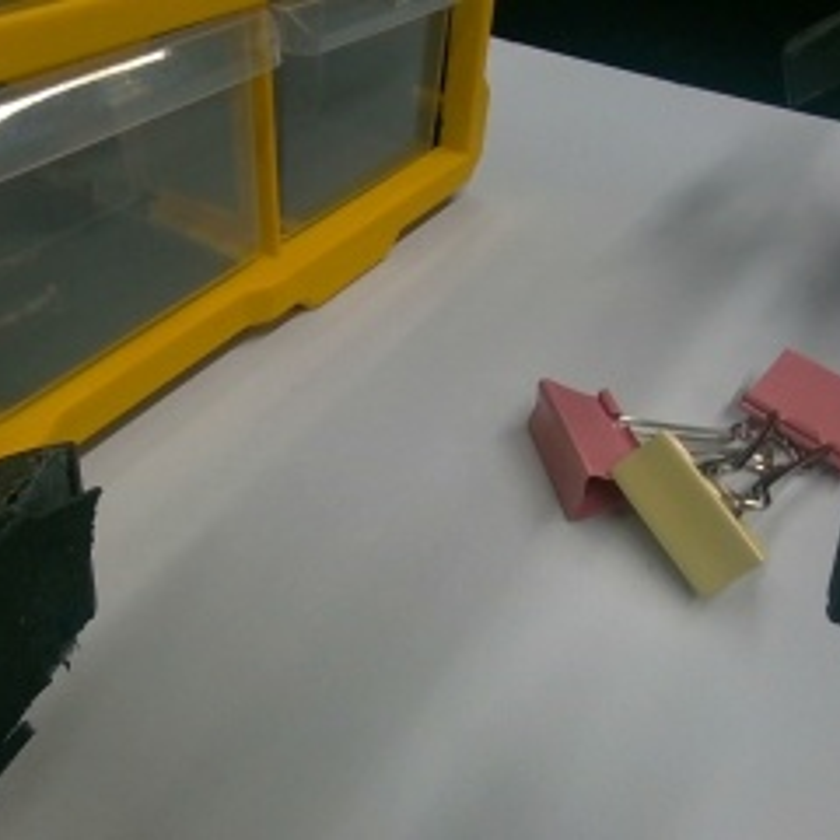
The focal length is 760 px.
Operator: If the pink binder clip at pixel (586, 439) slid into the yellow clip at pixel (715, 547), which way would the yellow clip at pixel (715, 547) get knocked from the camera's view, right or left?
Robot: Right
Operator: If a laser pointer held at the yellow clip at pixel (715, 547) put its dot on the pink binder clip at pixel (586, 439), in which direction across the image was it shining, right or left?
Robot: Left
